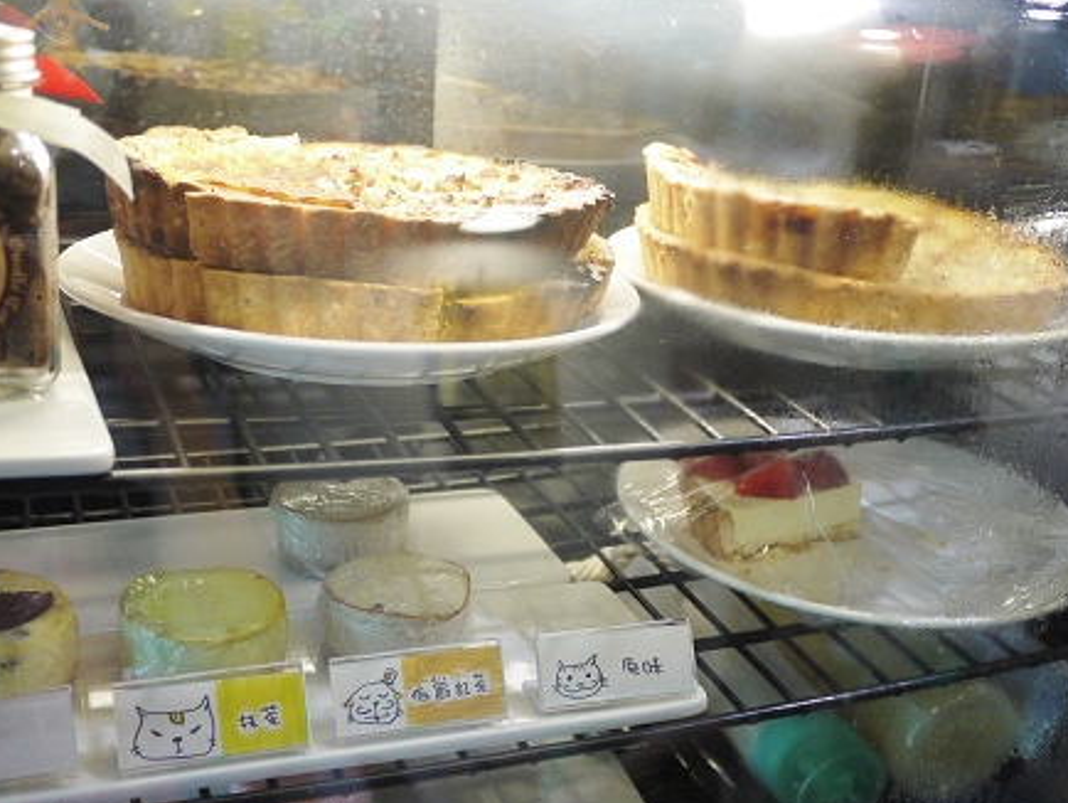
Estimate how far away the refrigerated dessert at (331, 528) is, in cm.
64.4
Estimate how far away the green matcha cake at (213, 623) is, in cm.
52.8
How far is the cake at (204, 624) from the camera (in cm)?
52.8
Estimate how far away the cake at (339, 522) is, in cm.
64.4
